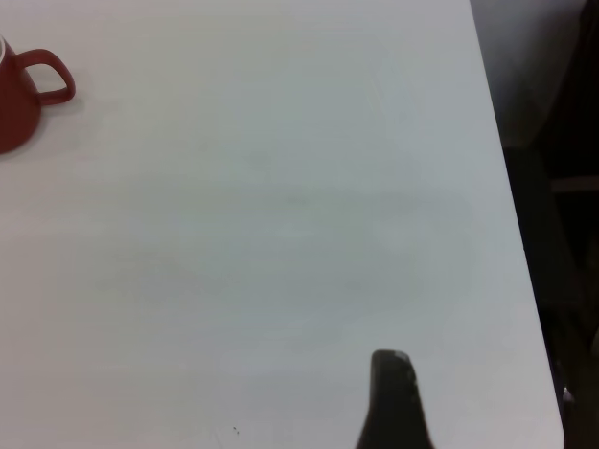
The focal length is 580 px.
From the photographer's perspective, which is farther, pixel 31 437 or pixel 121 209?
pixel 121 209

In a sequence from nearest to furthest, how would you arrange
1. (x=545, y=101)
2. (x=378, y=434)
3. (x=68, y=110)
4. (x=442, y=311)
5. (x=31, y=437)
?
(x=378, y=434), (x=31, y=437), (x=442, y=311), (x=68, y=110), (x=545, y=101)

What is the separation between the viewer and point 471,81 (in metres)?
0.604

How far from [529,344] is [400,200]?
162 mm

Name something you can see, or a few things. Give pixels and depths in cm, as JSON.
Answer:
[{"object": "red cup", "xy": [19, 93], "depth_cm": 51.5}]

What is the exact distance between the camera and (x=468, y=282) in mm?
495

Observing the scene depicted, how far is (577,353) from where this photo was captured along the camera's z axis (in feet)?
2.464

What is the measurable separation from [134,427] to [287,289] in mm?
157

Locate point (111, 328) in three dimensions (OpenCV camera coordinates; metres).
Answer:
(-0.150, 0.083, 0.466)

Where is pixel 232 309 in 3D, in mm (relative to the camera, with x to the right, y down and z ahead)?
(-55, 70, 477)

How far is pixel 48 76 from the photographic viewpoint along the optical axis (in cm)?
58.8

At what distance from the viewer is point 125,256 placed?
49.7cm

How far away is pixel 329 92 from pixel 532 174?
10.26 inches

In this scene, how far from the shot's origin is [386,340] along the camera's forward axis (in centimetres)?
46.9

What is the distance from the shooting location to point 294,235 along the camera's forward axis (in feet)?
1.680

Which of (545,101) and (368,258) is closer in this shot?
(368,258)

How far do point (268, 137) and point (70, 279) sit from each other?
0.220 meters

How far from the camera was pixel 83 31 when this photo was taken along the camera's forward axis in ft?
2.036
